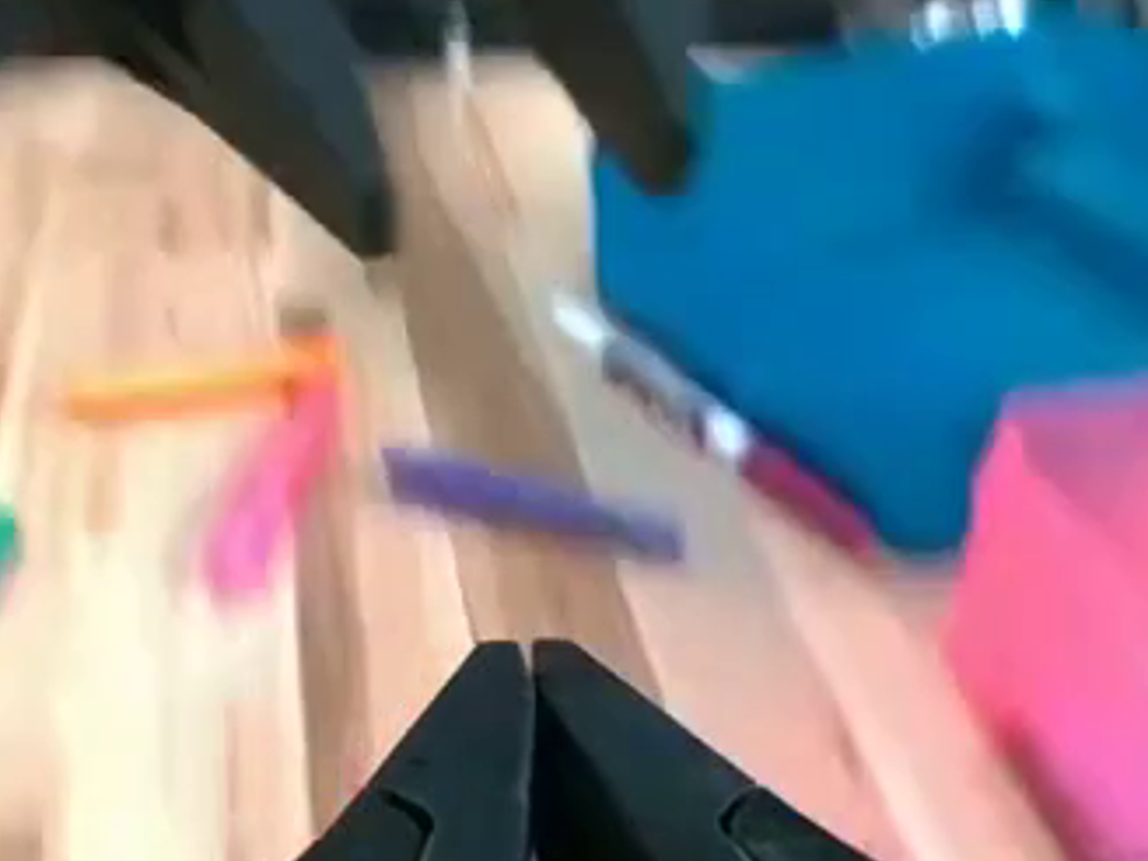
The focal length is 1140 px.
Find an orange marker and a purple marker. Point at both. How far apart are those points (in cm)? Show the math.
Orange marker: at (169, 390), depth ≈ 35.8 cm
Purple marker: at (449, 484), depth ≈ 33.3 cm
Offset in the image plane ≈ 9.3 cm
Depth offset = 35.8 - 33.3 = 2.5 cm
Straight-line distance = sqrt(offset in the image plane^2 + depth offset^2) = sqrt(9.3^2 + 2.5^2) = 9.6 cm
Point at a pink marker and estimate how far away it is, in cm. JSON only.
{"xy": [285, 460], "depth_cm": 33.5}
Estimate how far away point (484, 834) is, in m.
0.07
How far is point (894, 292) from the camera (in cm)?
42.5
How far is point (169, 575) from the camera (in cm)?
30.4
